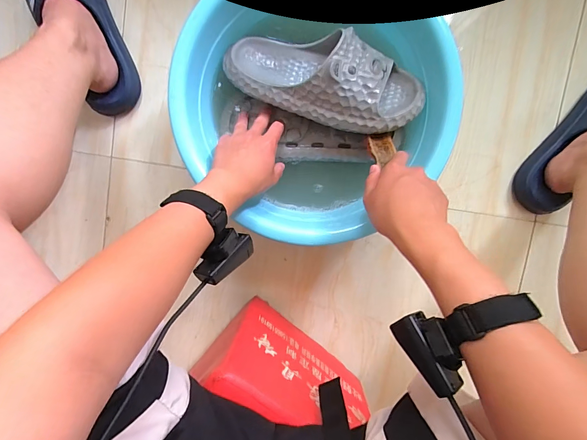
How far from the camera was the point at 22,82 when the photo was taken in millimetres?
367

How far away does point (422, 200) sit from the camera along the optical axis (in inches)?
14.09

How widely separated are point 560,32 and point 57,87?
2.621ft

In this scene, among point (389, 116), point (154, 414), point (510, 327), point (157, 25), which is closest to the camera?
point (510, 327)

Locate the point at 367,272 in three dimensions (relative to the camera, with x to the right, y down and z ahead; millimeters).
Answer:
(141, 101, 642)

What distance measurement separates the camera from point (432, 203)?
1.183 feet

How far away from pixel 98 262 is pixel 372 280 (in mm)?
501

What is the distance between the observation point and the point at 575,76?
0.60m

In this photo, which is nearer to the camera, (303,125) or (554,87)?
(303,125)

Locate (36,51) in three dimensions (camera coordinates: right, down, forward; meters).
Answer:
(-0.330, -0.217, 0.425)

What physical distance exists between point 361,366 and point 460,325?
44.1 centimetres

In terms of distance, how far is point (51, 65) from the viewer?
0.42 metres

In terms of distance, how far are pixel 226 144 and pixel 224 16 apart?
0.596 feet

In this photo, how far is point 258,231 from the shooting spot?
468 mm

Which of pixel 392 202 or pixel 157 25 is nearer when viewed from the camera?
pixel 392 202

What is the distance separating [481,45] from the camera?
0.60 meters

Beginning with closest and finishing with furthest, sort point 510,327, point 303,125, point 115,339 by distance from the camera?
1. point 115,339
2. point 510,327
3. point 303,125

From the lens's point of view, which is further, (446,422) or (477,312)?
(446,422)

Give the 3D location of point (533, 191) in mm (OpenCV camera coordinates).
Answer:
(421, -51, 591)

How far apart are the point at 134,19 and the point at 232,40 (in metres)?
0.24

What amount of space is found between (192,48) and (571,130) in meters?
0.64

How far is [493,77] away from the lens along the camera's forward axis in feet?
1.99

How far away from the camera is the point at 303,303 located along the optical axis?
2.144 ft
